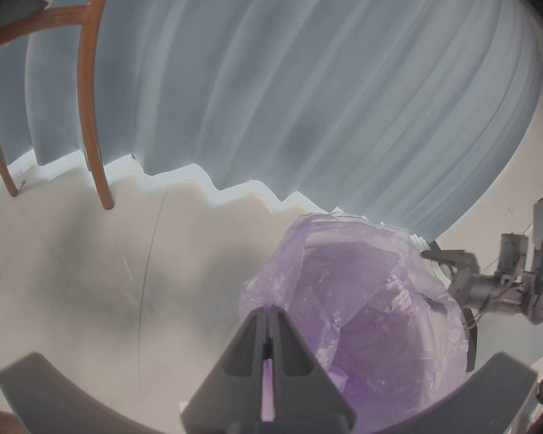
Point x=168, y=170 lies at roughly 41 cm from the camera.
In terms of distance to the camera, between point x=403, y=224 and point x=223, y=308 the larger belongs to point x=403, y=224.
Point x=203, y=340 sits 24 cm from the camera.
Point x=171, y=338 is at a depth of 22 cm.
